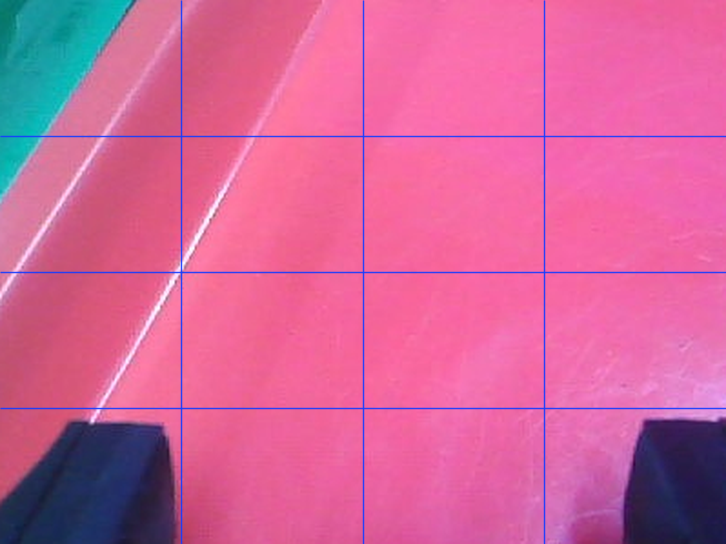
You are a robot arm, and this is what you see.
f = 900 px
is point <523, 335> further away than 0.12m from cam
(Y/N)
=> Y
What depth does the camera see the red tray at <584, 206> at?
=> 0.190m
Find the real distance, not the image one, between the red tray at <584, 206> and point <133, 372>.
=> 0.103m
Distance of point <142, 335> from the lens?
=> 0.199m
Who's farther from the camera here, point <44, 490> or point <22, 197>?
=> Point <22, 197>
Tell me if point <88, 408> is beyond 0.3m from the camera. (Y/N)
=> N
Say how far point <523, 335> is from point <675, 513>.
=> 0.085m
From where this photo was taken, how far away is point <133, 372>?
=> 0.196m
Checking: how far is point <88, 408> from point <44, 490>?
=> 0.093m
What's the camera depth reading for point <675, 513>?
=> 0.095m
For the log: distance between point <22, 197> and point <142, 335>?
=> 0.039m
